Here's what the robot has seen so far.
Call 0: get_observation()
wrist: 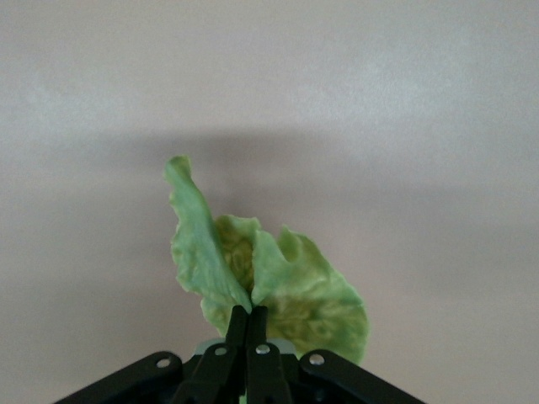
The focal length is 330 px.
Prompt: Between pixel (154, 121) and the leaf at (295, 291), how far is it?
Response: That's roughly 0.222 meters.

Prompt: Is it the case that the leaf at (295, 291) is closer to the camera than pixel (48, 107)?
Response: Yes.

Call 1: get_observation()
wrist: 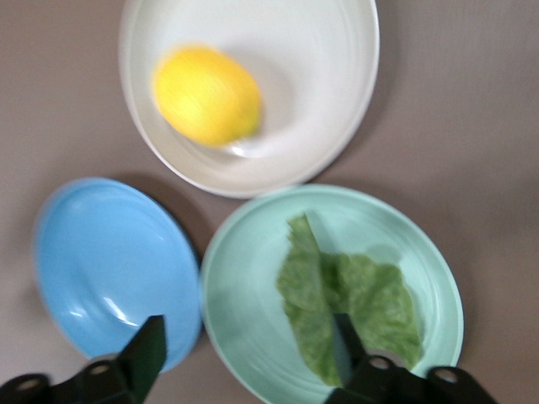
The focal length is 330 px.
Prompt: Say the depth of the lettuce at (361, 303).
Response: About 0.243 meters from the camera.

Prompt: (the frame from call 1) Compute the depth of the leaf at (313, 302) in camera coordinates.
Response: I'd say 0.256 meters.

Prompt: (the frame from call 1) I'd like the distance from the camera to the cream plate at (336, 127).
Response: Somewhere near 0.224 meters.

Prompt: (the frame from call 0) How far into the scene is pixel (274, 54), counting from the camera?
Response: 0.273 meters or so.

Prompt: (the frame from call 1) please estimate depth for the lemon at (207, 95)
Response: It's roughly 0.206 meters from the lens.

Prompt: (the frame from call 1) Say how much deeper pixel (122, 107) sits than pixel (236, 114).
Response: Around 0.085 meters, I think.

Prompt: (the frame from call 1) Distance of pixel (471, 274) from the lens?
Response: 0.229 meters.

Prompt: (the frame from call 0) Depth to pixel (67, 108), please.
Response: 0.302 meters.

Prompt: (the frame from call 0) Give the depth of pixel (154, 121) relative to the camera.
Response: Somewhere near 0.297 meters.

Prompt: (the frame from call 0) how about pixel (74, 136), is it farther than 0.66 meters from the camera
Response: No.

